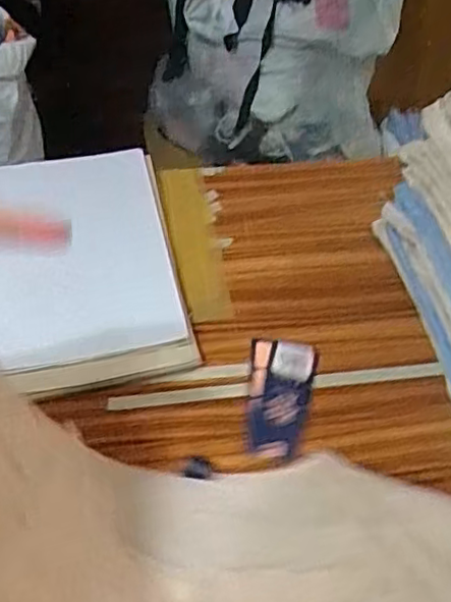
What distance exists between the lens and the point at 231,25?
4.373ft

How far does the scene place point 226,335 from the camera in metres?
0.633

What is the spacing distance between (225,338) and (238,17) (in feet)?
3.043

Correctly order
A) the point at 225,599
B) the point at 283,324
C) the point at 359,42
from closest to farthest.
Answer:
the point at 225,599 < the point at 283,324 < the point at 359,42

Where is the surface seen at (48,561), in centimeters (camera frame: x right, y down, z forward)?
(-10.4, 15.2, 39.8)

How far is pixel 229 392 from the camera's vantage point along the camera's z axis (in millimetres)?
603

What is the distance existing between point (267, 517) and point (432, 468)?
0.151 m

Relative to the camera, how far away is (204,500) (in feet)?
1.762

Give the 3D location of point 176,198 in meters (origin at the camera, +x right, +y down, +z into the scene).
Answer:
(-0.053, -0.112, 0.719)

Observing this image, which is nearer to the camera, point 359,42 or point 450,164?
point 450,164

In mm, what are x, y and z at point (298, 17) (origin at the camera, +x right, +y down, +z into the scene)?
(151, -580, 1334)

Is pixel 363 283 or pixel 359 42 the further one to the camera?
pixel 359 42

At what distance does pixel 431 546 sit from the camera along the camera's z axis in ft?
1.769

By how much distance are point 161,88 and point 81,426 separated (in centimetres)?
113.2

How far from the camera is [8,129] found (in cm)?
126.0

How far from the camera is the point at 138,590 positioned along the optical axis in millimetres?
471

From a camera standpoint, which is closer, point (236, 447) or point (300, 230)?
point (236, 447)

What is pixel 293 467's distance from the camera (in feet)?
1.855

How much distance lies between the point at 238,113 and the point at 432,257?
88.7cm

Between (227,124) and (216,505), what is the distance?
106.9 cm

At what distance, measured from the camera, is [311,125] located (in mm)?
1440

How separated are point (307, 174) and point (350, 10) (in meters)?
0.736

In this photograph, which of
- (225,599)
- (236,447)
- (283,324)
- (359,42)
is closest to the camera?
(225,599)
